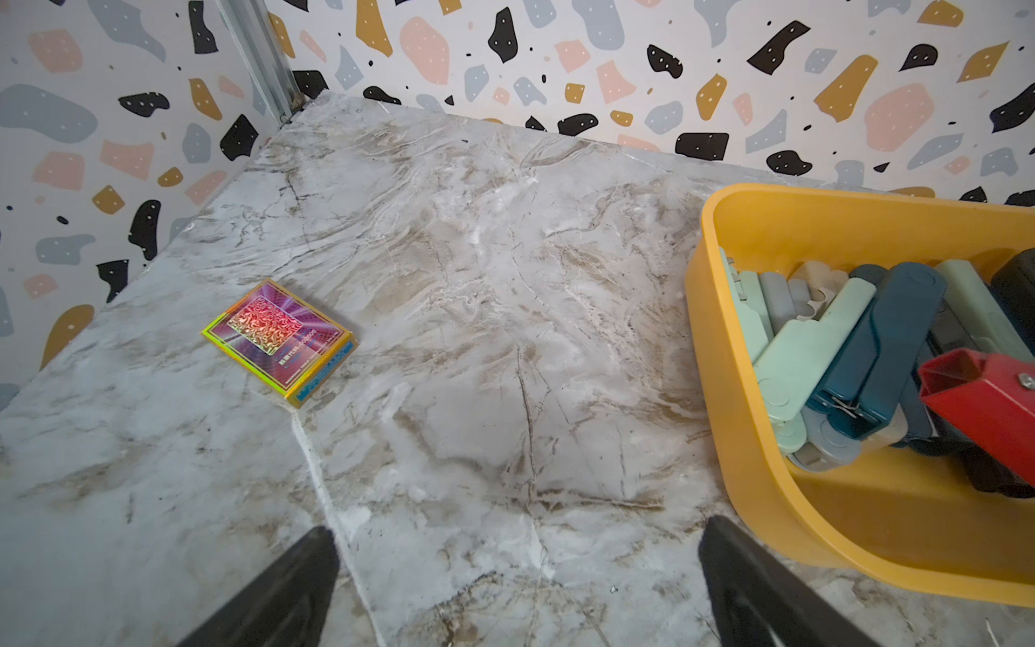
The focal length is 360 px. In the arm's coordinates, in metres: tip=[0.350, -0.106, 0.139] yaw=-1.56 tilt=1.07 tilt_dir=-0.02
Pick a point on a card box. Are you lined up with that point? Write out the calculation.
Card box: pixel (280, 342)
Going straight down, the gripper lands at: (497, 574)
Error right in the picture: about -0.157 m
Error up in the picture: about 0.129 m
Picture right, in the arm's axes = (cos(yaw), sin(yaw)) = (cos(-1.56), sin(-1.56)) = (0.011, -1.000)
Picture up, in the arm's axes = (-sin(yaw), cos(yaw)) = (1.000, 0.011)
Move = error right * picture right + error up * picture up = -0.157 * (0.011, -1.000) + 0.129 * (1.000, 0.011) = (0.127, 0.158) m
Target = tip + move = (0.350, -0.106) + (0.127, 0.158) = (0.477, 0.052) m
Length of the move = sqrt(0.127^2 + 0.158^2) = 0.203 m
Lined up (within 0.02 m)? 0.203 >= 0.02, so no
